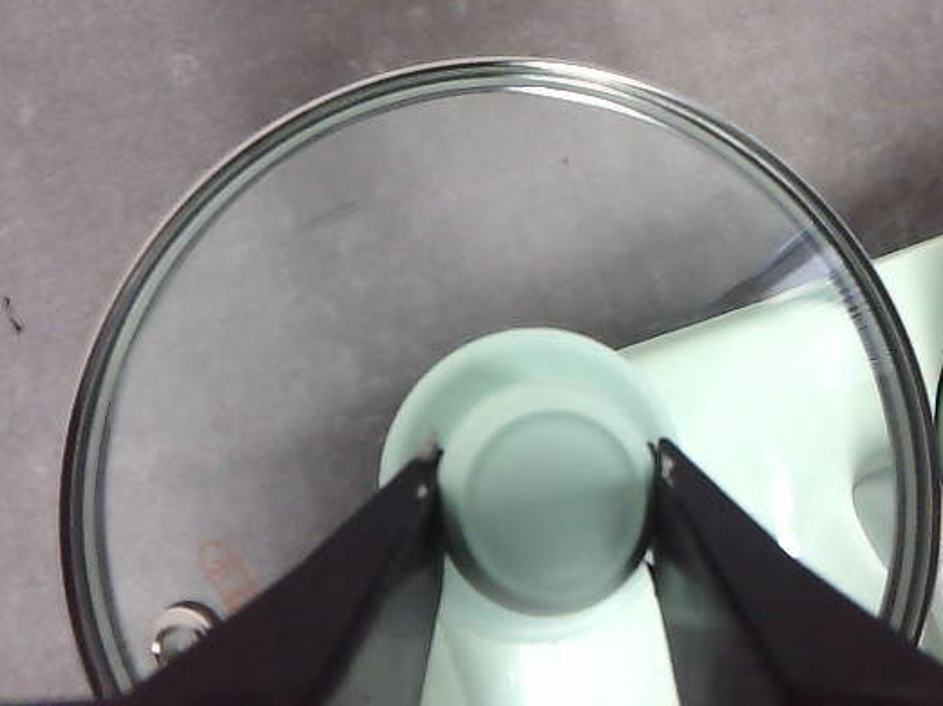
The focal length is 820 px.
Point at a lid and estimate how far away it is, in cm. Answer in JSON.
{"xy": [438, 207], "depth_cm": 35.4}
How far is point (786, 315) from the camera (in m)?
0.274
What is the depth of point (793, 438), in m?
0.268
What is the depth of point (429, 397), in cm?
11.9
